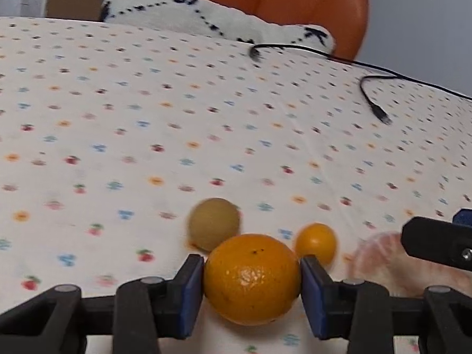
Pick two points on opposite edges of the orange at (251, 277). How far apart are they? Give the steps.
True span ≈ 3.5 cm
Opposite edges: (251, 234), (251, 325)
Apparent span = 325 − 234 = 91 px
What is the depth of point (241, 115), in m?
0.31
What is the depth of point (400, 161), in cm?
33.4
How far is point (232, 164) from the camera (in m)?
0.26
